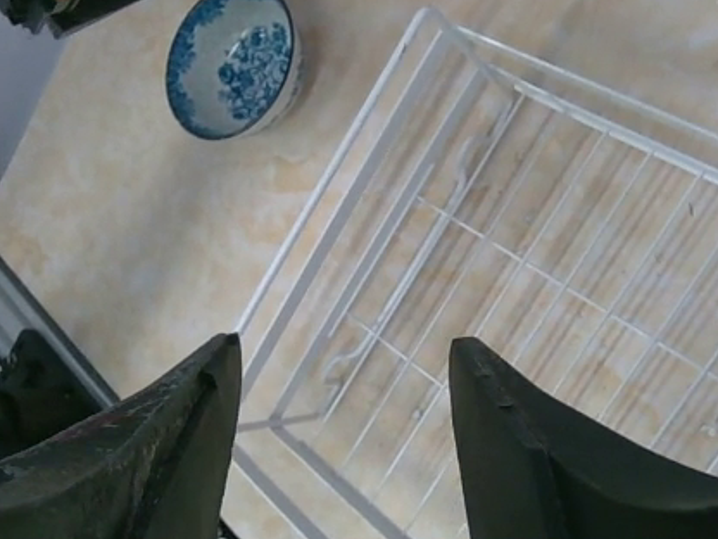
dist the surface at <302, 101> to the surface at <598, 213>, in meters? Leave out the unit.
0.238

Camera distance of the surface at <682, 194>, in meters? Leave out the unit.
0.376

Which one is less deep in the scene, the surface at <598, 213> or the surface at <506, 467>?
surface at <506, 467>

Determine whether the surface at <686, 128> is positioned farther from the camera than the surface at <302, 101>. Reply YES or NO.
NO

Quick one: depth of the surface at <151, 244>, in meters? Leave out the unit.
0.582

What's the z-distance of the surface at <187, 512> from the camera, in meters? Leave out the unit.
0.102

